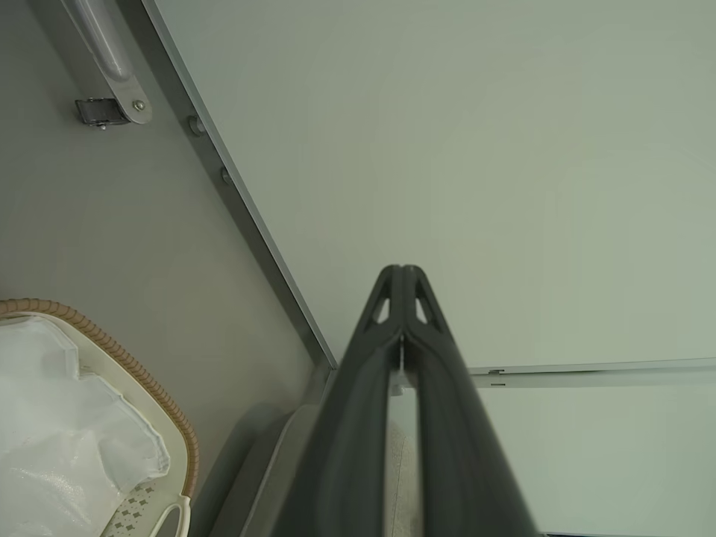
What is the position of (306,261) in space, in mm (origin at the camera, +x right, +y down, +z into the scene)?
(-103, -16, 755)

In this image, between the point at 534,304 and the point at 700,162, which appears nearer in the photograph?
the point at 700,162

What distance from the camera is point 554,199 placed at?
1.805 ft

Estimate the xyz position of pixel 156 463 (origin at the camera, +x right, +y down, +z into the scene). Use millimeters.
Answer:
(-234, 227, 439)

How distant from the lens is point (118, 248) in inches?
21.06

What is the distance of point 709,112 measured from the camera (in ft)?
1.356

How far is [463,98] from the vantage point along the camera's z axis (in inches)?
19.56

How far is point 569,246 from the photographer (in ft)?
1.947

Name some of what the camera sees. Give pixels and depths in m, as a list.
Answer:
- basket (136, 373): 0.387 m

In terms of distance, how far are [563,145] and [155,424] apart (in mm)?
644

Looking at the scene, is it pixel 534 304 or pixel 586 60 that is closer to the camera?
pixel 586 60

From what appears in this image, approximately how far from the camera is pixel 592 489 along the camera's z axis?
1.034 metres

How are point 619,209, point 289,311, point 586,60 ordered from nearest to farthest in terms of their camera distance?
point 586,60 < point 619,209 < point 289,311

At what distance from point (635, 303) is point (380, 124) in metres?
0.572

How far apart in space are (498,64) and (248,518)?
777 mm

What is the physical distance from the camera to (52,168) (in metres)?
0.463

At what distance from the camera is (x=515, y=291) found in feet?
2.231

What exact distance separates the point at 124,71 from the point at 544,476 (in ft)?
4.478
